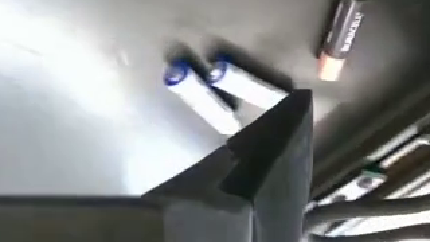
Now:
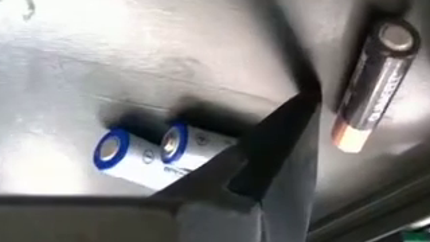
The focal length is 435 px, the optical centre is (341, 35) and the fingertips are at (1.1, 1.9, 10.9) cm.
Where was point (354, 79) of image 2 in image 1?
[333, 23]
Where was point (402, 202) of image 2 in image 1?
[361, 141]
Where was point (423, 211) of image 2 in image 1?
[375, 144]
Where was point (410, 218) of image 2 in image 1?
[366, 151]
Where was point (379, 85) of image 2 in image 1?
[347, 21]
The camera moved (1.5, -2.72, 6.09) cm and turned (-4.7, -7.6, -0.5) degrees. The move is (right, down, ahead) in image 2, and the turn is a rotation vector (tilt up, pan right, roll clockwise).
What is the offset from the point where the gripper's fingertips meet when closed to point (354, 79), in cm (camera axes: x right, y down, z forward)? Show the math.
In image 1: (333, 23)
Lens distortion: small
Without the rotation = (333, 23) rotated by (4.7, 7.6, 0.5) degrees = (391, -13)
Shift in y = -13 − 79 = -92 px
Pixels from centre = -13 − 35 = -48 px
Depth = (focal length × move down − pixels from centre × move ahead) / shift = (435 × (-2.72) − (-48) × 6.09) / (-92) = (-1183.2 − (-292.32)) / (-92) = -890.88 / (-92) = 9.7 cm
Right of the camera = (x − centre x) × depth / focal length = (354 − 341) × 9.7 / 435 = 0.3 cm
Down from the camera = (y − centre y) × depth / focal length = (79 − 35) × 9.7 / 435 = 1.0 cm
Offset = (right, down, depth) − fingertips = (0.3, 1.0, 9.7) − (1.1, 1.9, 10.9) = (-0.8, -0.9, -1.2) cm
Between the fingers? maybe
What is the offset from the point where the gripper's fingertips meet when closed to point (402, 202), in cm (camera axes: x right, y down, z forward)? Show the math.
In image 1: (361, 141)
Lens distortion: small
Without the rotation = (361, 141) rotated by (4.7, 7.6, 0.5) degrees = (418, 106)
Shift in y = 106 − 202 = -96 px
Pixels from centre = 106 − 35 = 71 px
Depth = (focal length × move down − pixels from centre × move ahead) / shift = (435 × (-2.72) − 71 × 6.09) / (-96) = (-1183.2 − 432.39) / (-96) = -1615.59 / (-96) = 16.8 cm
Right of the camera = (x − centre x) × depth / focal length = (402 − 341) × 16.8 / 435 = 2.4 cm
Down from the camera = (y − centre y) × depth / focal length = (202 − 35) × 16.8 / 435 = 6.4 cm
Offset = (right, down, depth) − fingertips = (2.4, 6.4, 16.8) − (1.1, 1.9, 10.9) = (1.3, 4.5, 5.9) cm
Between the fingers? no
